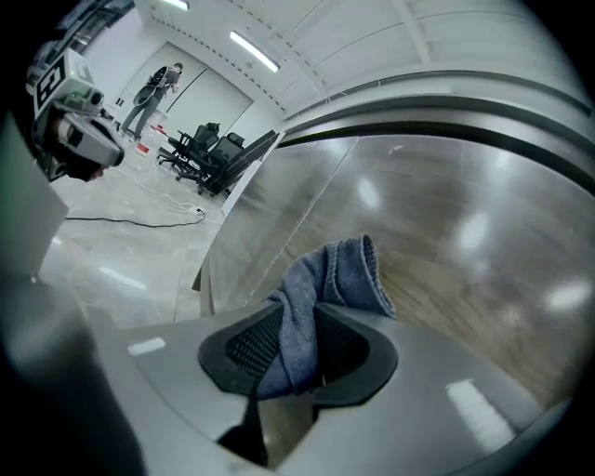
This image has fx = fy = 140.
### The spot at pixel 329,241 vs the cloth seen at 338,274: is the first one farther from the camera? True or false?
true

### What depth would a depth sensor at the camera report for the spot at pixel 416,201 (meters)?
0.095 m

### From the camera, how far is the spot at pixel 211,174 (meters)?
1.823 m

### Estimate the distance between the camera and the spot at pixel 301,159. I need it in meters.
0.268 m

